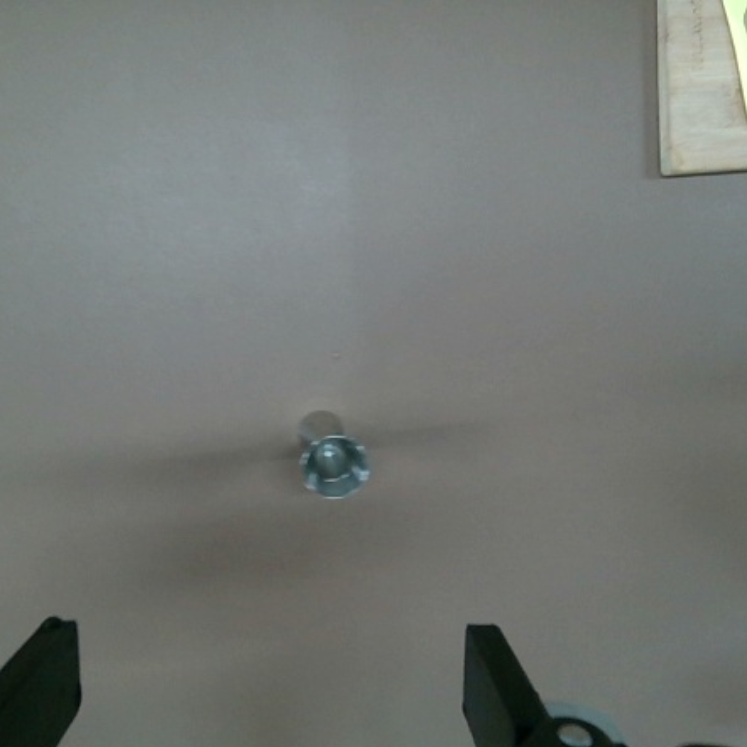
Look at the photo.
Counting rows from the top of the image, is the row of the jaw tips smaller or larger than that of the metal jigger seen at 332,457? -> Larger
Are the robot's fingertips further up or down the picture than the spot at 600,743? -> Up
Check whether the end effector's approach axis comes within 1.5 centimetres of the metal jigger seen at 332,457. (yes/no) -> No
